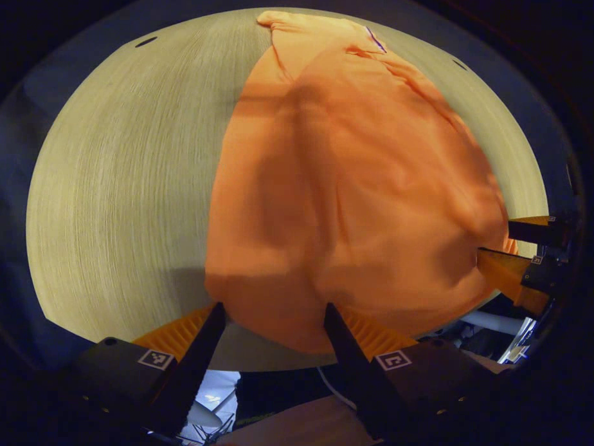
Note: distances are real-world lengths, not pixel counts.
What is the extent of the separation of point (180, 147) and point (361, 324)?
7.73 inches

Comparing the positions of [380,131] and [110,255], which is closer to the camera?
[110,255]

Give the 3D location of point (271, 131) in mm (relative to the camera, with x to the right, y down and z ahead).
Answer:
(-19, -85, 152)

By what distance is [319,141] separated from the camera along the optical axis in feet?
0.479

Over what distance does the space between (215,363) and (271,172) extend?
18.5cm

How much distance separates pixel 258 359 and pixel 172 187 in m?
0.171

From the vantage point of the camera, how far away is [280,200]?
0.478ft

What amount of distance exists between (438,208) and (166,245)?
9.41 inches

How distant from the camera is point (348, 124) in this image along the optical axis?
0.156 metres

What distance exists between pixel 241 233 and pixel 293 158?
0.244 feet

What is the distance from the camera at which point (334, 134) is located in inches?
6.00

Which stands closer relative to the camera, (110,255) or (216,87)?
(110,255)

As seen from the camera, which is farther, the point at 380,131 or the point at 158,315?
the point at 380,131

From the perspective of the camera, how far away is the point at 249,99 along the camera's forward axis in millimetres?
152

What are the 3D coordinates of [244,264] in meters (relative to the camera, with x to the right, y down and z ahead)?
(-0.036, 0.033, 0.137)

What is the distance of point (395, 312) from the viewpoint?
0.144 m

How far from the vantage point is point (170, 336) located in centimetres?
8.1

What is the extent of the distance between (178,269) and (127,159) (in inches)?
4.67

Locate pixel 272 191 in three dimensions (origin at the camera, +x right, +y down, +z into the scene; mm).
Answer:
(-17, -26, 146)

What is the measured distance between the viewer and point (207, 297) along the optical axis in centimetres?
13.1

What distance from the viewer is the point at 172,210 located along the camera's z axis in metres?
0.131
